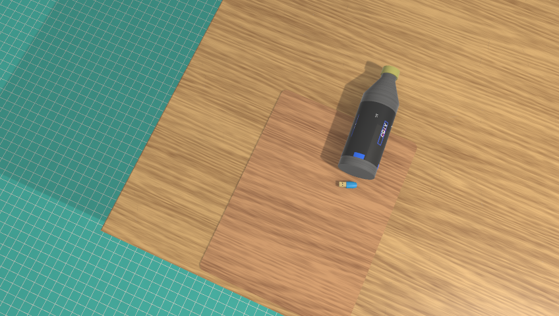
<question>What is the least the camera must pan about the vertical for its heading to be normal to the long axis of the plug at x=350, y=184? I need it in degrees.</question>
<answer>2°</answer>
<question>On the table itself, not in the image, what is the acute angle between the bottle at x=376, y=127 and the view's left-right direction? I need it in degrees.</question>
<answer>70°</answer>
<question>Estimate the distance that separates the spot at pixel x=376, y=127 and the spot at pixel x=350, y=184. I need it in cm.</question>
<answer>11 cm</answer>
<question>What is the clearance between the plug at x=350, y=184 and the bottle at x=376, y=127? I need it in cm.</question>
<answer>1 cm</answer>
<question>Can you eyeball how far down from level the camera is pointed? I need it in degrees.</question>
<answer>75°</answer>
